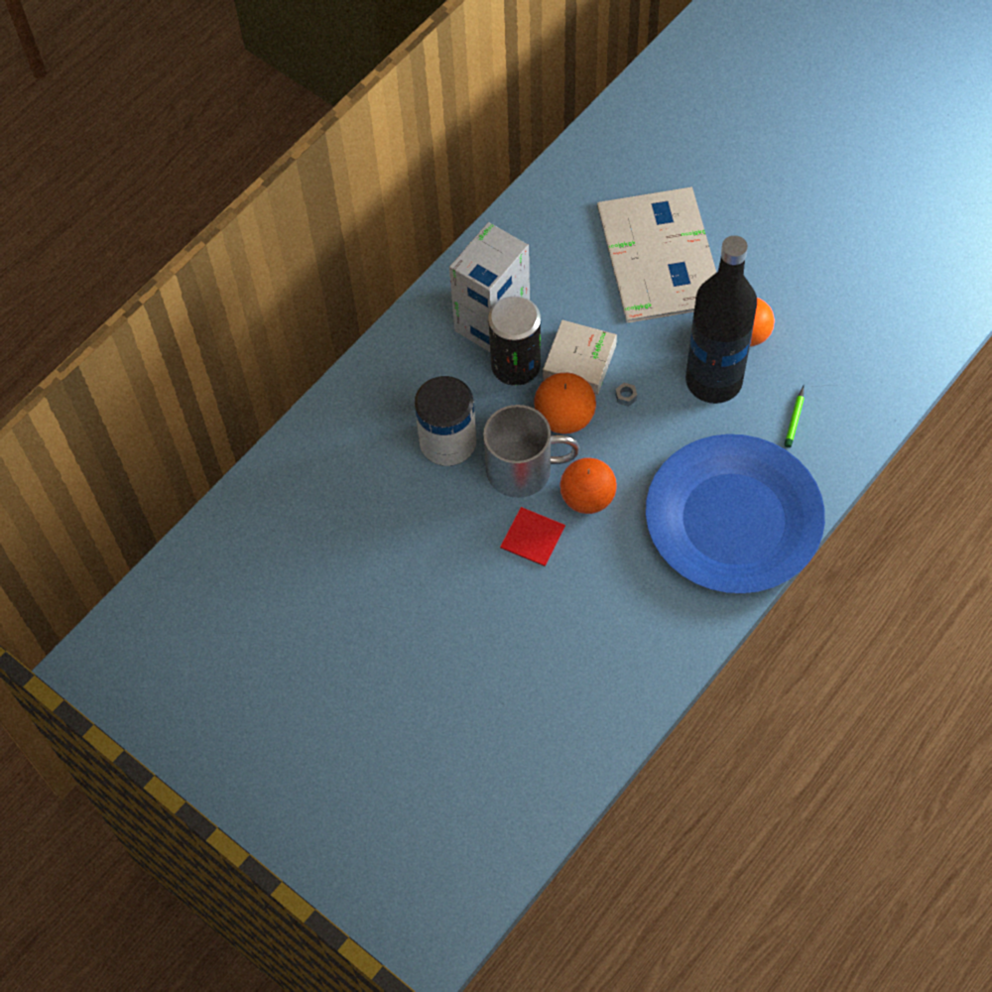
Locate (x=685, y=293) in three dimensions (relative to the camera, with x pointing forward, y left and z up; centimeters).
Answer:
(244.0, -25.6, 27.4)

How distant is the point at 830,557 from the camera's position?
122.78 inches

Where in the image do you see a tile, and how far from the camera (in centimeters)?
(533, 536), 228.3 centimeters

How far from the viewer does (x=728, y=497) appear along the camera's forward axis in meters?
2.301

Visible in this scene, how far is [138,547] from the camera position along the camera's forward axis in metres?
2.662

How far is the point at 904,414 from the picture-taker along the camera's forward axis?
2.355 meters

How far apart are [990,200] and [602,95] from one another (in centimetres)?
56.8

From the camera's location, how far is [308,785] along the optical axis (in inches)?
84.42

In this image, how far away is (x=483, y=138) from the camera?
9.219ft

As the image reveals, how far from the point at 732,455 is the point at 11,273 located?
1701 millimetres

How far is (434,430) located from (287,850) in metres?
0.543

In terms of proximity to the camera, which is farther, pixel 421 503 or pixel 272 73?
pixel 272 73

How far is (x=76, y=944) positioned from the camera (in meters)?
2.844

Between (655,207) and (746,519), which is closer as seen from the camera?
(746,519)

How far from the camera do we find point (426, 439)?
2.292 m

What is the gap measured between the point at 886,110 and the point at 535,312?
665mm

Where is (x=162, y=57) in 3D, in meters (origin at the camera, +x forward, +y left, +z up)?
(3.675, 0.679, 0.892)

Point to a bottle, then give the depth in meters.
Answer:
(722,327), 2.209 meters

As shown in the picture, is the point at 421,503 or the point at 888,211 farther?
the point at 888,211
